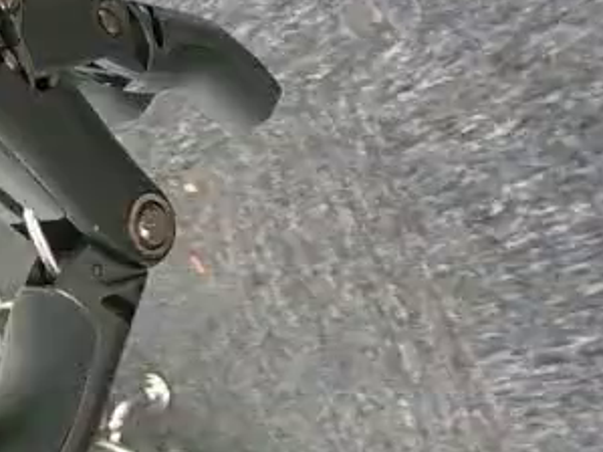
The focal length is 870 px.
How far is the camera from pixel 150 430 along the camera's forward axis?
2.527 feet

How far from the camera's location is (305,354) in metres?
0.607

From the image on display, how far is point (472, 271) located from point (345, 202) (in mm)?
90

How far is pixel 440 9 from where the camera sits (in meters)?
0.478

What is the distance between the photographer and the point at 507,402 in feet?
1.675

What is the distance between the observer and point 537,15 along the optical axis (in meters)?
0.447

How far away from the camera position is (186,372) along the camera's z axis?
0.708 metres

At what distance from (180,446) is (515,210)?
394 mm

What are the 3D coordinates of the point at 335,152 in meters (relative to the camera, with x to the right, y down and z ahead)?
(0.018, -0.043, 0.545)

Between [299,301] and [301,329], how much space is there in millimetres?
20

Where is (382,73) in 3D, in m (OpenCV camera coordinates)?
(0.041, -0.082, 0.510)

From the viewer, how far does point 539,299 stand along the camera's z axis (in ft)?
1.585

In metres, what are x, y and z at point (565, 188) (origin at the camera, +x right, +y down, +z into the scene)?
(0.124, -0.016, 0.459)

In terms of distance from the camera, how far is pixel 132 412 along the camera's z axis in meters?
0.780

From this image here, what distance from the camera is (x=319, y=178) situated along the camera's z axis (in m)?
0.560

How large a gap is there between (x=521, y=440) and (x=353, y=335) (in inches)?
4.74

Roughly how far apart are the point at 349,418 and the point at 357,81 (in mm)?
224
